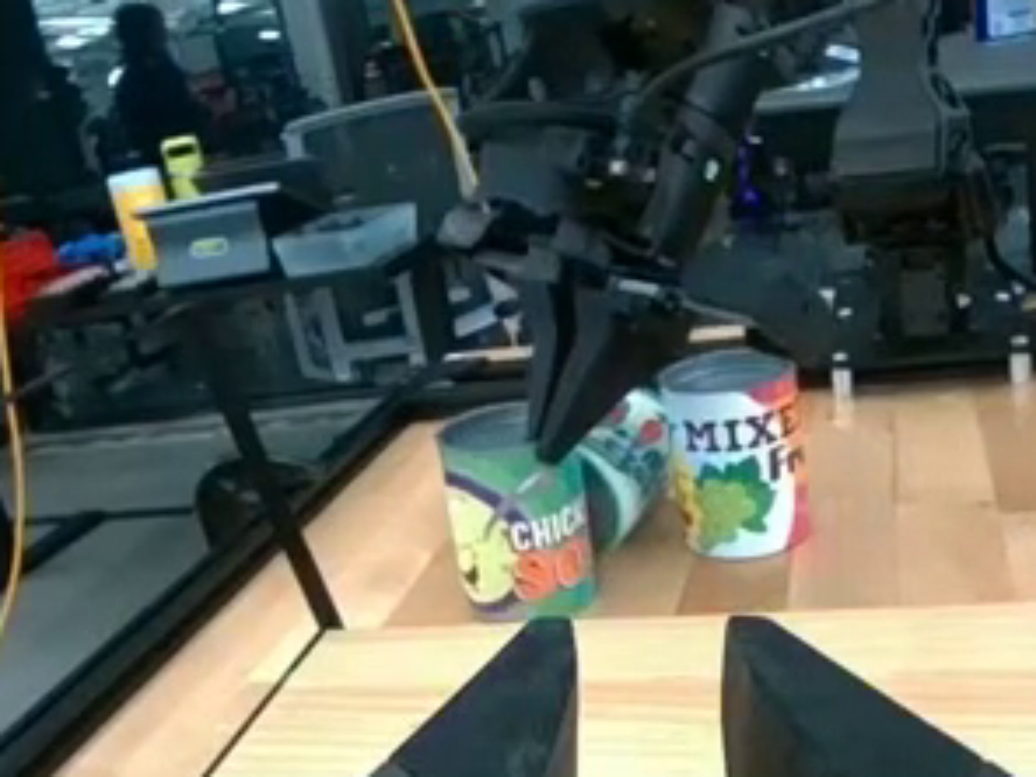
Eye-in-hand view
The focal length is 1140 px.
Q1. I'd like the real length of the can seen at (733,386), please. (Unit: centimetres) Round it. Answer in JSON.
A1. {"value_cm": 10}

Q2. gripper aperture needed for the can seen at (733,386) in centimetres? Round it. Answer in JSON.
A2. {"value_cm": 6}

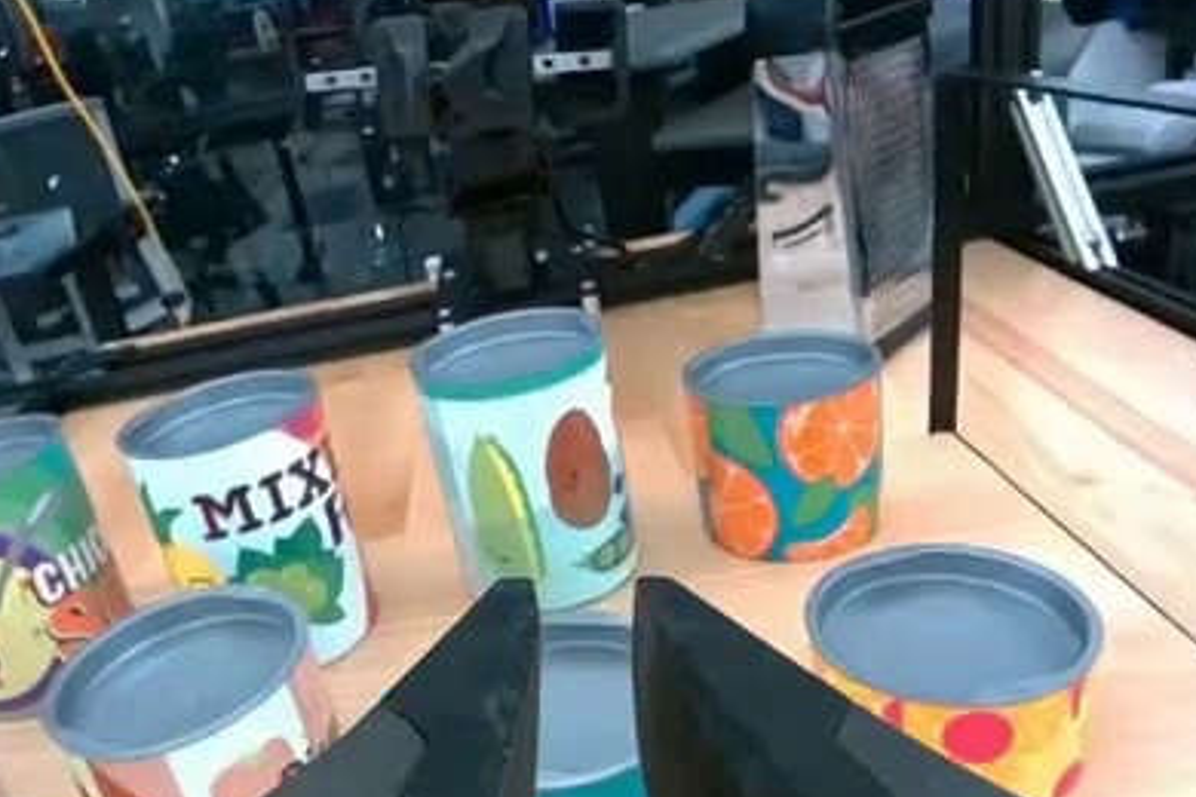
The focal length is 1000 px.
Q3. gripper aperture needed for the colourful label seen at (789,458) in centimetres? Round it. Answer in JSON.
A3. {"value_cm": 6}

